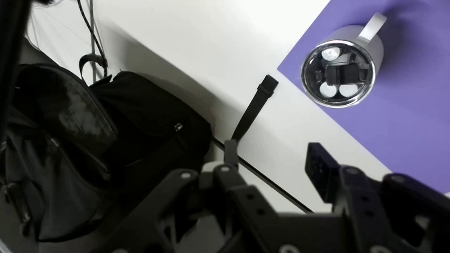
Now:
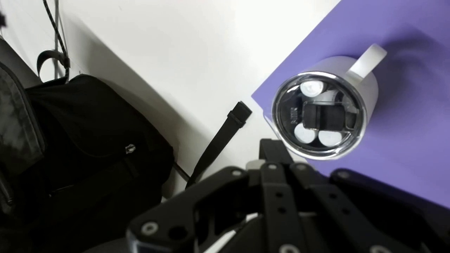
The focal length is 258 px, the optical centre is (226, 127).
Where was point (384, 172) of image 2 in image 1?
[395, 115]
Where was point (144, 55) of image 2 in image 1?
[178, 47]
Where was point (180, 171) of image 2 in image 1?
[217, 143]
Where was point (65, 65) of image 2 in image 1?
[104, 66]
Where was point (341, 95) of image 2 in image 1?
[354, 55]
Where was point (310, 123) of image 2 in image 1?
[332, 80]
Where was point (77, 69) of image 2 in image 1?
[116, 67]
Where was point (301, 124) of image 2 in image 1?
[325, 82]
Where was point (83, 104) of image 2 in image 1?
[133, 95]
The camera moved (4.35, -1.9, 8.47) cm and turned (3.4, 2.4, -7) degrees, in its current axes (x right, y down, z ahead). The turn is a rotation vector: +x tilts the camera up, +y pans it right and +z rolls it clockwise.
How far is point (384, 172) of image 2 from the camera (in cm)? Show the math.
Same point in image 1: (395, 115)
Lens distortion: small
Without the rotation = (395, 115) rotated by (-3.4, -2.4, 7) degrees = (379, 150)
Parallax in y = 150 − 172 = -22 px
Pixels from centre = 150 − 127 = 23 px
Depth = (focal length × move down − pixels from centre × move ahead) / parallax = (258 × (-1.9) − 23 × 8.47) / (-22) = (-490.2 − 194.81) / (-22) = -685.01 / (-22) = 31.1 cm
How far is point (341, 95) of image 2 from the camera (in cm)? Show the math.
Same point in image 1: (354, 55)
Lens distortion: small
Without the rotation = (354, 55) rotated by (-3.4, -2.4, 7) degrees = (346, 87)
Parallax in y = 87 − 95 = -8 px, too small to triangulate
Estimated depth ≈ 22.2 cm
